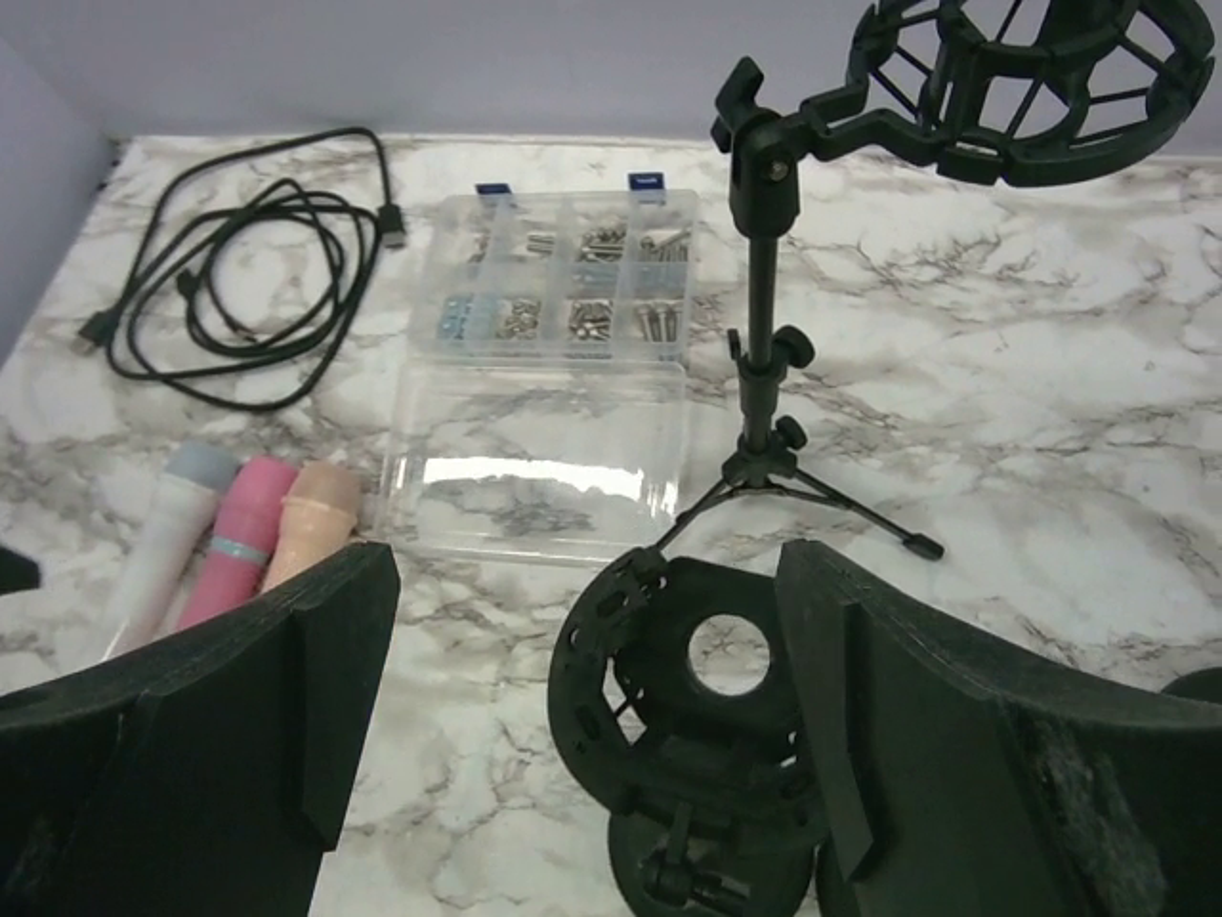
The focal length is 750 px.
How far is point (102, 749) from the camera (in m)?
0.064
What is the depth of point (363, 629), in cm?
12.9
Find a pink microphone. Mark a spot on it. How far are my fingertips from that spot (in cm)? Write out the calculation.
Where the fingertips would meet: at (585, 562), depth: about 14.9 cm
Pink microphone: at (243, 533), depth: about 49.0 cm
Ahead = object depth - fingertip depth = 49.0 - 14.9 = 34.1 cm
Right of the fingertips: about -23.9 cm
Down from the fingertips: about 2.7 cm
Straight-line distance = sqrt(ahead^2 + right^2 + down^2) = sqrt(34.1^2 + (-23.9)^2 + 2.7^2) = 41.7 cm
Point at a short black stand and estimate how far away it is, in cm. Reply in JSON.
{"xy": [760, 142], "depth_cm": 21.6}
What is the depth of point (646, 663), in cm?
27.2
